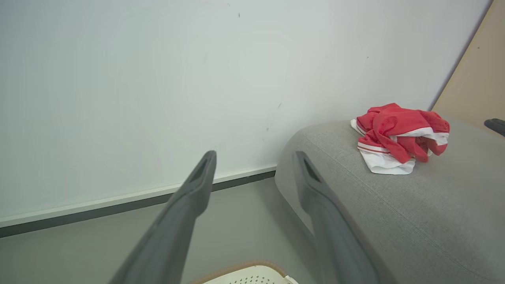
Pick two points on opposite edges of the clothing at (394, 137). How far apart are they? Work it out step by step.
Physical span ≈ 20.0 cm
Edges: (363, 157), (435, 112)
Span in pixels = √((435 - 363)² + (157 - 112)²) = 85 px
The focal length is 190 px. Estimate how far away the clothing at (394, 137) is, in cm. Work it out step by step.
Depth = focal length × physical span / span in pixels = 190 × 20.0 / 85 = 44.7 cm
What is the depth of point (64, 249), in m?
0.471
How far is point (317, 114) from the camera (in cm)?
77.6
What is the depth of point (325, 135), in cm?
54.9
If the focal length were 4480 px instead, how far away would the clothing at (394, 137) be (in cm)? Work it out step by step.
Depth = focal length × physical span / span in pixels = 4480 × 20.0 / 85 = 1054.1 cm
